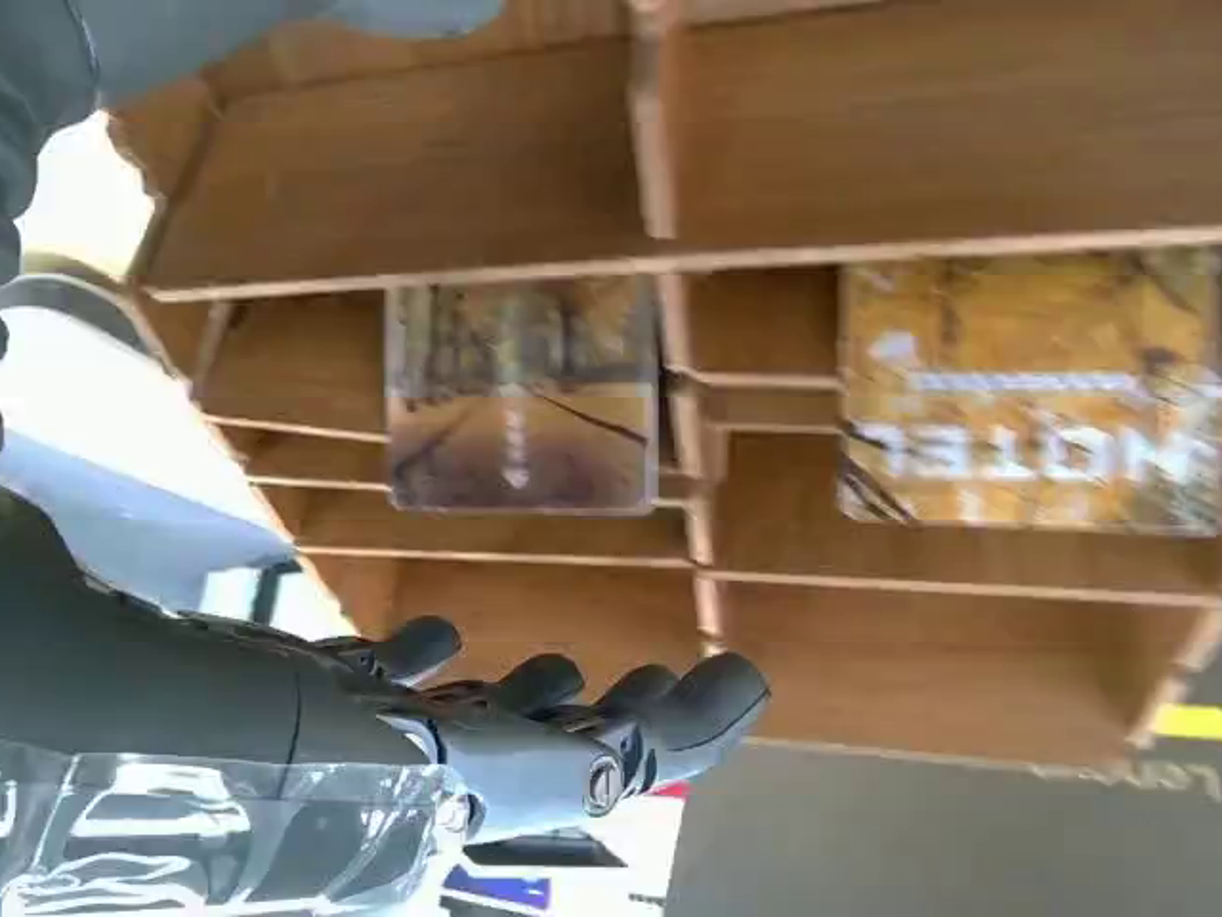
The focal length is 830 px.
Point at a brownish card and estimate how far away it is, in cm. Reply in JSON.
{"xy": [520, 390], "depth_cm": 16.4}
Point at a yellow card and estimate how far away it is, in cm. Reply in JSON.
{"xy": [1032, 390], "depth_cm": 13.4}
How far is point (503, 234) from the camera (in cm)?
14.3
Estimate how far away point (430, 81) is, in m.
0.164
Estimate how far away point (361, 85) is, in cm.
16.9
